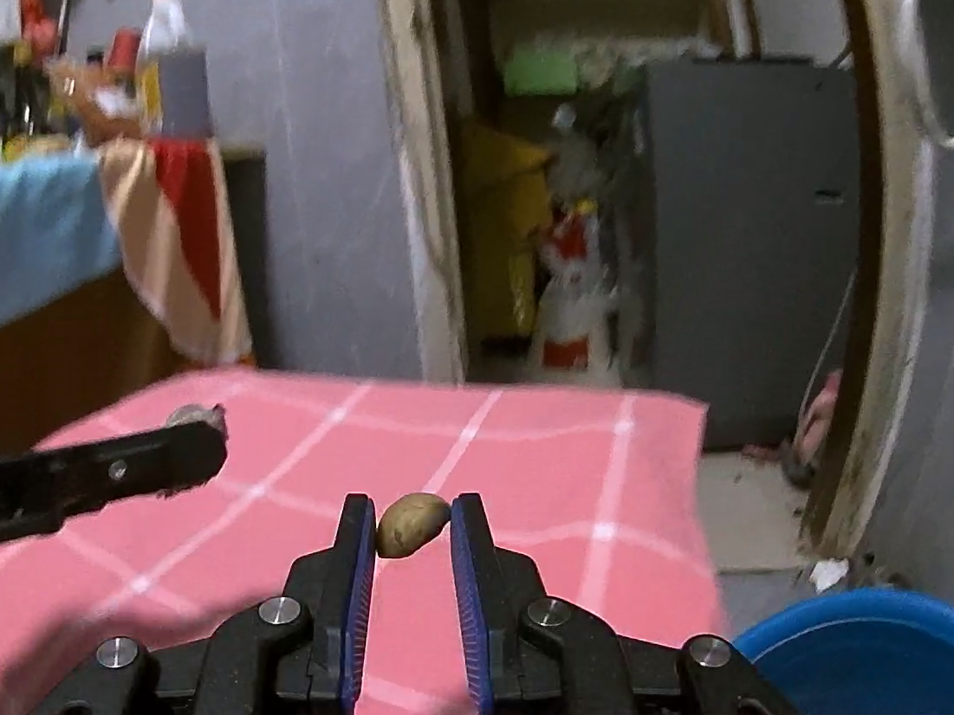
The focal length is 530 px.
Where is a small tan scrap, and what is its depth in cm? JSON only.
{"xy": [411, 524], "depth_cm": 12.0}
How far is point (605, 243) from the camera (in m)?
1.480
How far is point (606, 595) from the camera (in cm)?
19.0
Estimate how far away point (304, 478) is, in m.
0.335
